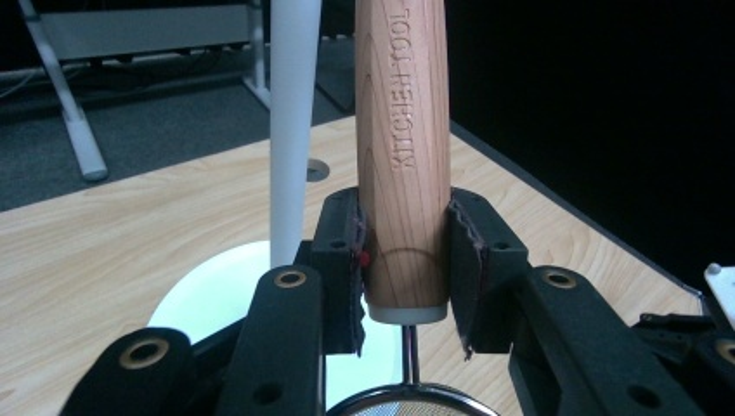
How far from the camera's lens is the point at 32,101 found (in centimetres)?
147.0

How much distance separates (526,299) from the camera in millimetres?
72

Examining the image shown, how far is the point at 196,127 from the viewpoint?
151.6 cm

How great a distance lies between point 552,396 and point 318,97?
1893mm

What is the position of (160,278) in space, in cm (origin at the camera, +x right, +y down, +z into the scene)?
(-18.6, 6.2, 33.5)

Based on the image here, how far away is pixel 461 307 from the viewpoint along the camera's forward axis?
0.088 m

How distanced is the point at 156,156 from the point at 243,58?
0.925 m

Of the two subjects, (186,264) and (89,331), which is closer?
(89,331)

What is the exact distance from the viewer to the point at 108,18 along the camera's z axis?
1284 millimetres

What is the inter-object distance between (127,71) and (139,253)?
179.5 centimetres

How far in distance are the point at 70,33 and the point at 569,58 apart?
1.584 m

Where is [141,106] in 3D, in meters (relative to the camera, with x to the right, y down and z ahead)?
(-0.947, -0.426, 1.563)

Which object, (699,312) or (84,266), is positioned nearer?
(84,266)

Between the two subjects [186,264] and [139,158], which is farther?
[139,158]

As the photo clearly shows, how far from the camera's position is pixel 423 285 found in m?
0.095

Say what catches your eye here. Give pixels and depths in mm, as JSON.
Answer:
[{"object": "wooden handle", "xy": [403, 130], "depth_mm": 94}]

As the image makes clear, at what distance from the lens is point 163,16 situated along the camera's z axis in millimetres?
1375

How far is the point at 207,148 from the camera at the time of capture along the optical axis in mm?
1431
